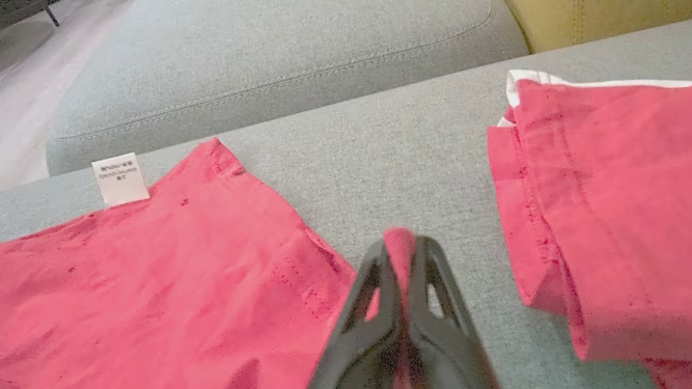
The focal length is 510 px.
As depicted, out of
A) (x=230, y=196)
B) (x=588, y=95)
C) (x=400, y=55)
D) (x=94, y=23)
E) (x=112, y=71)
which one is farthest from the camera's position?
(x=94, y=23)

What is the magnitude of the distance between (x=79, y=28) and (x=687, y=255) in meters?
2.33

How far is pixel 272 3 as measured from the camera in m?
0.60

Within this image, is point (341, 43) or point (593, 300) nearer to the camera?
point (593, 300)

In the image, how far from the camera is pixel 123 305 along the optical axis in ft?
0.79

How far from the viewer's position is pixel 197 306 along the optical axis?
8.89 inches

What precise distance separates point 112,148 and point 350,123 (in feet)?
1.07

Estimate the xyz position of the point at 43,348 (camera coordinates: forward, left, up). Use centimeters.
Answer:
(23.0, 12.6, -6.4)

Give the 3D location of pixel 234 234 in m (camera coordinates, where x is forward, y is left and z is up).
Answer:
(0.253, 0.051, -0.019)

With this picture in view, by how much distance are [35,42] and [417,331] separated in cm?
244.0

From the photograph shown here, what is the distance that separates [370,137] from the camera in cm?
32.1

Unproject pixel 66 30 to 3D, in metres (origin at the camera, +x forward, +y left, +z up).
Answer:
(2.096, 1.089, 0.644)

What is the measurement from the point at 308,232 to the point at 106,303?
0.312 feet

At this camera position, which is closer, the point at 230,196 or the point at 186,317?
the point at 186,317

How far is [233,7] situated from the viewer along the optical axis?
623mm

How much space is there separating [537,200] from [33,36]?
2.49 m

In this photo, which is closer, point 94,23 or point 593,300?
point 593,300

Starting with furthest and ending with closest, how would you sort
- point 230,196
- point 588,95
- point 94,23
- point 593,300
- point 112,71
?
1. point 94,23
2. point 112,71
3. point 230,196
4. point 588,95
5. point 593,300

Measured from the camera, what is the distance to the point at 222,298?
224mm

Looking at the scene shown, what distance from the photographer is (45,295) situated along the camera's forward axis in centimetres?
25.9

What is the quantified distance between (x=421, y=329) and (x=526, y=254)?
0.12 meters

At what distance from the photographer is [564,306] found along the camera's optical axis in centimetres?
15.7

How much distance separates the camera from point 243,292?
219mm
